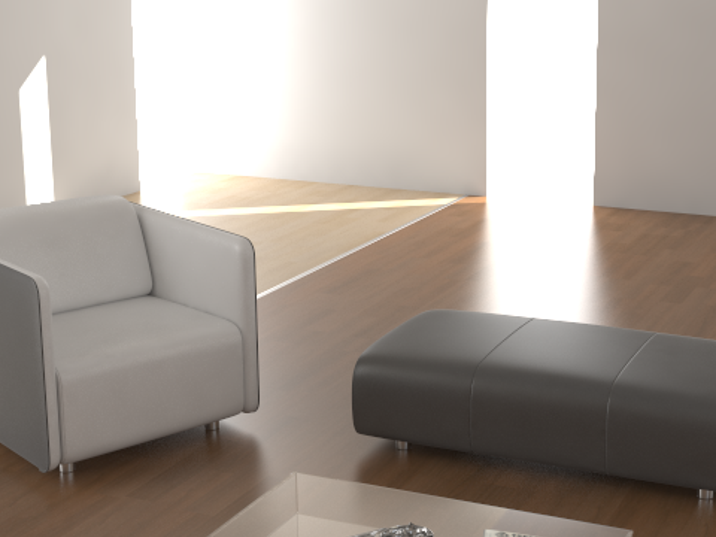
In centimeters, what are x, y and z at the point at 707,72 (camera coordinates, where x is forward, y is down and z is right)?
(747, -113, 202)

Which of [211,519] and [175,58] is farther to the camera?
[175,58]

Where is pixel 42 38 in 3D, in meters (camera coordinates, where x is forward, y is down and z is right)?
(7.63, -1.31, -1.78)

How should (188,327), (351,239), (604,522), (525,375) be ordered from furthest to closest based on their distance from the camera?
(351,239), (188,327), (525,375), (604,522)

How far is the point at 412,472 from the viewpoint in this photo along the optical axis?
4.18 m

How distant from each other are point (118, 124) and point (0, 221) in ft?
12.5

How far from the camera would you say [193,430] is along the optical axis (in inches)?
180

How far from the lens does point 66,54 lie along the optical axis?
783 cm

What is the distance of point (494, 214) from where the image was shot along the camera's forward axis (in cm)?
779

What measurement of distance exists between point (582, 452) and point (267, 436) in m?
1.11

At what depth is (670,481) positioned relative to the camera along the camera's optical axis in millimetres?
3870

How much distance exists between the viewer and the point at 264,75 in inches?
347

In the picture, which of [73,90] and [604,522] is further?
[73,90]

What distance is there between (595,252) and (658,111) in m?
1.29

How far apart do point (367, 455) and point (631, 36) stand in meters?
4.16

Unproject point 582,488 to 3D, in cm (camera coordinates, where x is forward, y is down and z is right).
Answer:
(402, 67, 68)

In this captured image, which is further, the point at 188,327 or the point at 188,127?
the point at 188,127

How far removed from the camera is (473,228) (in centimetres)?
742

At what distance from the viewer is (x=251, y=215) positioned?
7844mm

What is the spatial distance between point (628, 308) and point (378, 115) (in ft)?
10.1

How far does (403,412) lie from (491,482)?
36 centimetres

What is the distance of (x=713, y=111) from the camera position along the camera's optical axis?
751 centimetres

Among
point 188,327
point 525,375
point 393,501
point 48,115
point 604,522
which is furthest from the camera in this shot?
point 48,115
